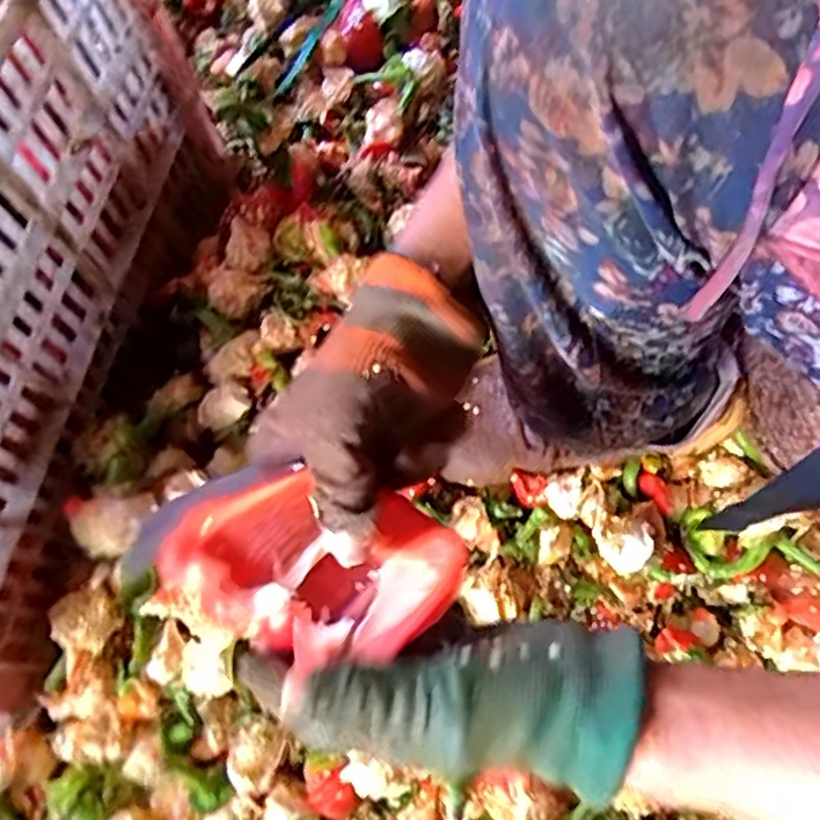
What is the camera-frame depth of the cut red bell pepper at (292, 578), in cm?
30.2
